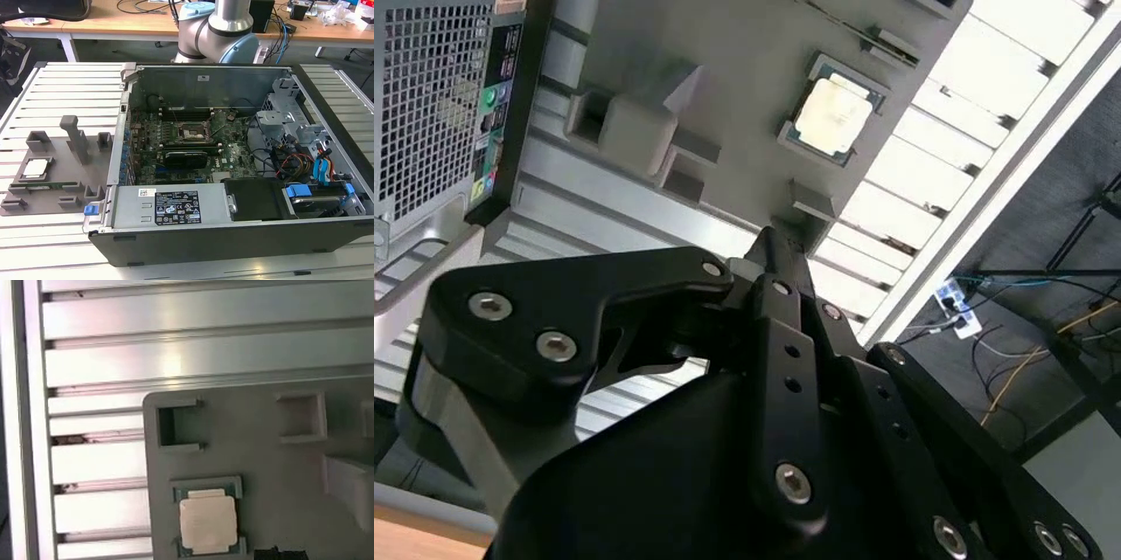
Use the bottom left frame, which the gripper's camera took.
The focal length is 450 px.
The camera is separated from the fixture plate at [278, 458] by 360mm.
The spot at pixel [360, 366] sits 358mm from the camera.
Judging by eye, the spot at pixel [136, 538] is 382mm from the camera.
Judging by eye, the spot at pixel [104, 494] is 384mm from the camera.
The estimated depth of the spot at pixel [187, 342] from the camera is 374mm.
The distance from the camera to the spot at pixel [131, 522] is 382mm.
The Euclidean distance from the fixture plate at [278, 458] to the spot at pixel [187, 342] measures 121mm.
